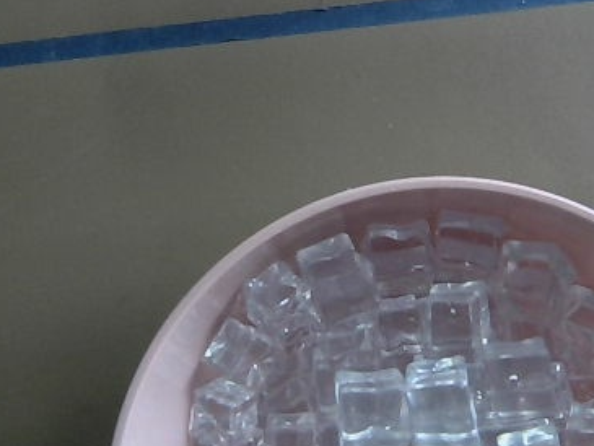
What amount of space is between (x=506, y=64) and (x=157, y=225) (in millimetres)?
165

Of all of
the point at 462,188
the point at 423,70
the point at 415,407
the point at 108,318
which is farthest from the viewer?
the point at 108,318

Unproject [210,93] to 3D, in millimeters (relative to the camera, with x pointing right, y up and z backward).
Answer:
(-37, 56, -323)

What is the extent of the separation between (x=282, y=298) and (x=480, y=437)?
84mm

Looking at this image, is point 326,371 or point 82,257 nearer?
point 326,371

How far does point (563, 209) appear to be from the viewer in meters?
0.219

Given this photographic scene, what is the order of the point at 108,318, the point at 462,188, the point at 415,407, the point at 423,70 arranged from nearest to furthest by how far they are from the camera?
the point at 462,188 → the point at 415,407 → the point at 423,70 → the point at 108,318

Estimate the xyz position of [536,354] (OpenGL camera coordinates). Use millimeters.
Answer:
(84, -46, -263)

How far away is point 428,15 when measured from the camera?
0.312 metres

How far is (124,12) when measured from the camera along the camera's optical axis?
1.062 feet

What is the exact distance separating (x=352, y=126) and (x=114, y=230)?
112 millimetres

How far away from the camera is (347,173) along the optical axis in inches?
12.66

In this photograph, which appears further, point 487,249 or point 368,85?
point 368,85

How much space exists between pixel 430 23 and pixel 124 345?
0.626ft

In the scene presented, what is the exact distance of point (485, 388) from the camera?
265mm

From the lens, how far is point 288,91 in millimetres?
320

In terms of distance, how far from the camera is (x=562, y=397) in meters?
0.266

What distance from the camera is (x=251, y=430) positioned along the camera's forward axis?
0.932ft

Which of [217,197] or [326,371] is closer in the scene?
[326,371]

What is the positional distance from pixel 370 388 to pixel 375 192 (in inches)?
3.13

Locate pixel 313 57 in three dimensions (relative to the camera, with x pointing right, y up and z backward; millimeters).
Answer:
(7, 71, -318)

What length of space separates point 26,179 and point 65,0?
79mm

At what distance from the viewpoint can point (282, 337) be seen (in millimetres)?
276
